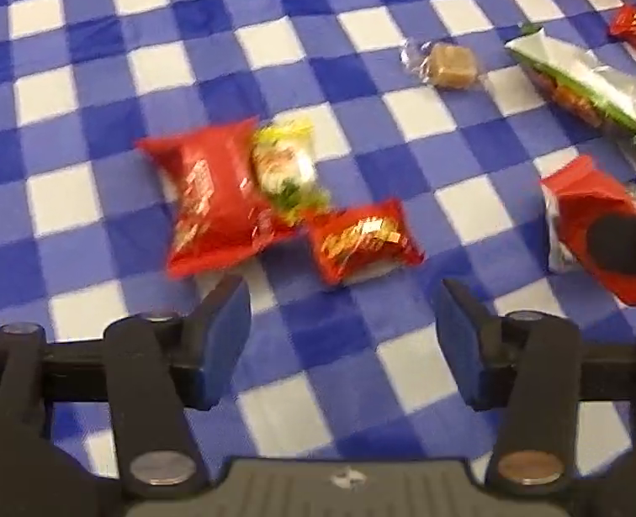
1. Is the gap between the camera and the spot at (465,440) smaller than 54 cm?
yes
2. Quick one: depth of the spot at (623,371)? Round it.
around 9 cm
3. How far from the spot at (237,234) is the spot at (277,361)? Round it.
around 5 cm
